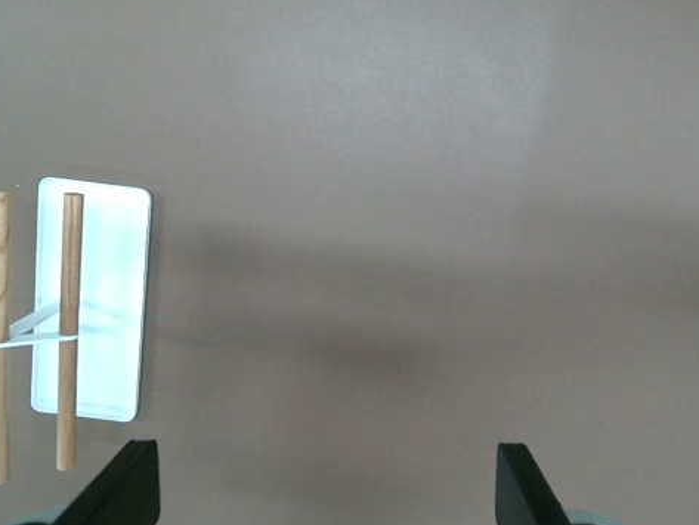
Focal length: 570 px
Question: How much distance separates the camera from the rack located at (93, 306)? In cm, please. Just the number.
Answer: 57.0

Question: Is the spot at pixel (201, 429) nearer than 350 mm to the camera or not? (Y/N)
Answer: N

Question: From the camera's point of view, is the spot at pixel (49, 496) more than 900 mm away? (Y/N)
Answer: N

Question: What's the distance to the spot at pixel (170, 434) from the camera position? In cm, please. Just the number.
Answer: 60.1

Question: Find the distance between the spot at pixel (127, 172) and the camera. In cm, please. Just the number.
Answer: 55.1

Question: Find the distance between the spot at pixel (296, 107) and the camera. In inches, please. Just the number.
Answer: 21.1

